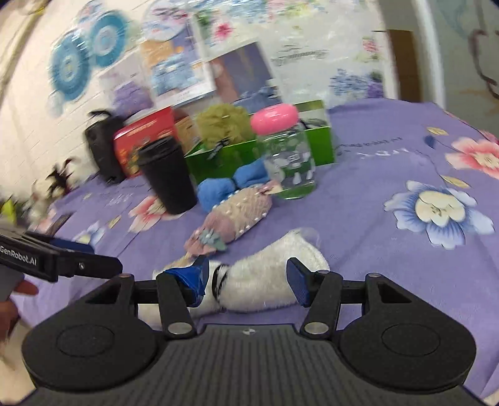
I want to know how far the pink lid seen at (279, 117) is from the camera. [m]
roughly 0.270 metres
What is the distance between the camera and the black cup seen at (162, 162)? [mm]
roughly 332 millimetres
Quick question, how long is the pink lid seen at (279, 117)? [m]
roughly 0.062 metres
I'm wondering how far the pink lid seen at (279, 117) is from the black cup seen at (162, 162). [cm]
roughly 18.6 centimetres
